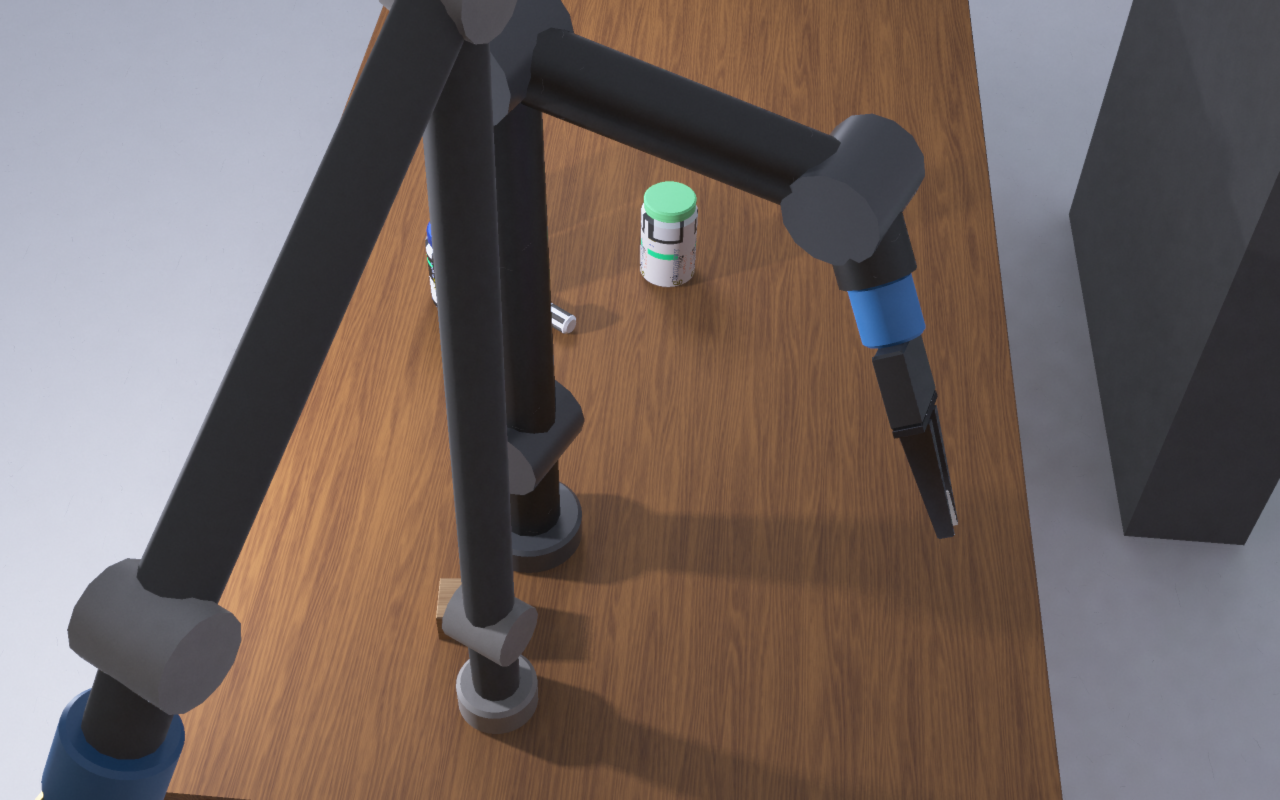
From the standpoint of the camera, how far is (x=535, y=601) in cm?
143.5

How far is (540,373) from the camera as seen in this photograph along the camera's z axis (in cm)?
128.4

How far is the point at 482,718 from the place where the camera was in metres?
1.314

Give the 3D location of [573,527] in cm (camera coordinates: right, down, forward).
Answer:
(-6.6, 12.7, 145.4)

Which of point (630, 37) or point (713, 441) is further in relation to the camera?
point (630, 37)

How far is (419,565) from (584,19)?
994 mm

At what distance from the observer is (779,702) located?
1.362m

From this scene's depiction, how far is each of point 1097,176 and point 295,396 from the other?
231.1cm

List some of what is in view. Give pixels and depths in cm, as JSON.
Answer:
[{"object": "jar", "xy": [668, 234], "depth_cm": 167.6}]

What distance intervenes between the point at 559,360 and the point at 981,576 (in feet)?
1.726

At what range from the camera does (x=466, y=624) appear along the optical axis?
1.239m

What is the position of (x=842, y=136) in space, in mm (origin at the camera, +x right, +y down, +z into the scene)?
(150, -196, 1082)

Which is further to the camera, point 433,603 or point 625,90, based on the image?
point 433,603

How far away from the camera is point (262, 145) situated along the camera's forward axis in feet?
10.159

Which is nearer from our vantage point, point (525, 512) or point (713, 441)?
point (525, 512)

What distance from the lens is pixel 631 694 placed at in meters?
1.365

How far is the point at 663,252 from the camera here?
1.697 m

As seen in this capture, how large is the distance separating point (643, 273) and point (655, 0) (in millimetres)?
613
